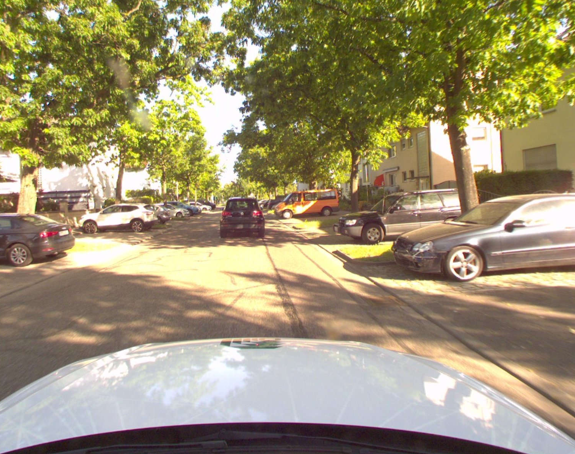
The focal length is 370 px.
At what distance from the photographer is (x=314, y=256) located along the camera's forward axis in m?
9.81

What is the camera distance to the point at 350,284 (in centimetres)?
693

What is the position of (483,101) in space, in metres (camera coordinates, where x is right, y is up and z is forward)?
(4.23, 2.74, 8.48)

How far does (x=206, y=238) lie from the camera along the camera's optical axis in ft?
47.4

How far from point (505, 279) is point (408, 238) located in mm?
1618

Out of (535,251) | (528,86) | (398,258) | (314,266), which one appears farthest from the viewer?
(528,86)

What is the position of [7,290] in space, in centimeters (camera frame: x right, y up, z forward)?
(-549, -123, 677)

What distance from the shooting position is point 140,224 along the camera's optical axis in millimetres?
19550

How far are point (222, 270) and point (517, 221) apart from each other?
5.49 m

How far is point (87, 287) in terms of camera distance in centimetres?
668

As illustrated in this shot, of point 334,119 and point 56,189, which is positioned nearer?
point 334,119

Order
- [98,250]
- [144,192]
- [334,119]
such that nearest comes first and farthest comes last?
[98,250], [334,119], [144,192]

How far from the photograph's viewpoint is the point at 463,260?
6.85m

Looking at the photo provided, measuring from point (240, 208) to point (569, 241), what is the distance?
9.85 meters

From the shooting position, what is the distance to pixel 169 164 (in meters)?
31.4

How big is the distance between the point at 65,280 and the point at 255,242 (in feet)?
21.7

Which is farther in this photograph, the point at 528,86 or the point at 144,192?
the point at 144,192

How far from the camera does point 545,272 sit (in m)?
7.12

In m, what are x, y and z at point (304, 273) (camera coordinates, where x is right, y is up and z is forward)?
(0.29, -0.91, 7.61)

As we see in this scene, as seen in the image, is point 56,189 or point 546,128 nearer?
point 546,128

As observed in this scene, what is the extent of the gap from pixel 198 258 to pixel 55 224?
172 inches

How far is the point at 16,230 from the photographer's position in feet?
30.7

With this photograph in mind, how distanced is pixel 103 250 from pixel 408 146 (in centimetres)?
2689
